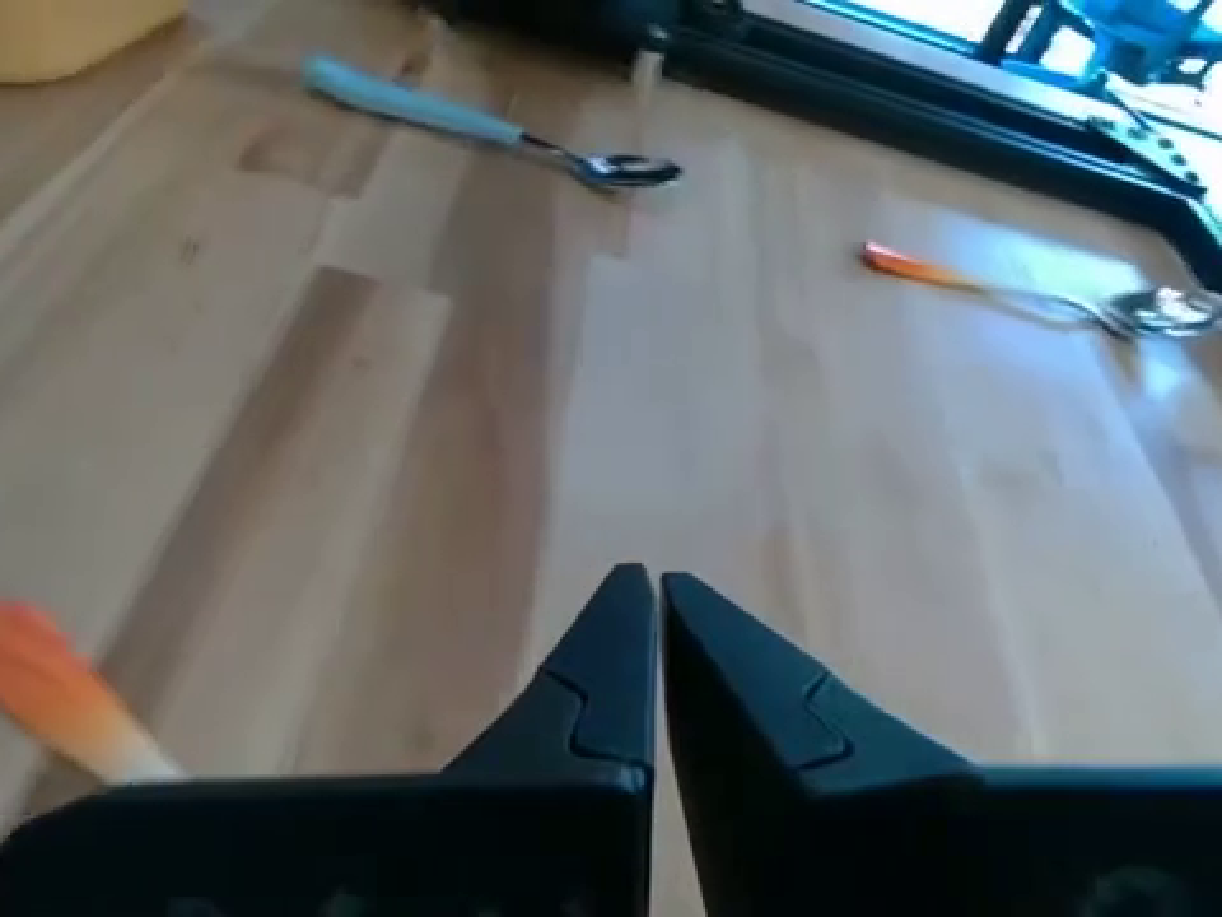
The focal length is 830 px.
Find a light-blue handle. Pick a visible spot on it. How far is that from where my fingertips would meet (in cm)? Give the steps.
Where the fingertips would meet: pixel (675, 601), depth ≈ 10.9 cm
Light-blue handle: pixel (362, 90), depth ≈ 33.2 cm
Forward = object depth - fingertip depth = 33.2 - 10.9 = 22.3 cm
Right of the fingertips ≈ -10.4 cm
Down from the fingertips ≈ -16.8 cm
Distance = √(forward² + right² + down²) = √(22.3² + (-10.4)² + (-16.8)²) = 29.8 cm
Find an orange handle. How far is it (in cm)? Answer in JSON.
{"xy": [882, 258], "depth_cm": 35.5}
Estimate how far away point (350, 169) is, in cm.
30.4
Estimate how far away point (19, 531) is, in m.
0.18
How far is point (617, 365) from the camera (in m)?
0.27
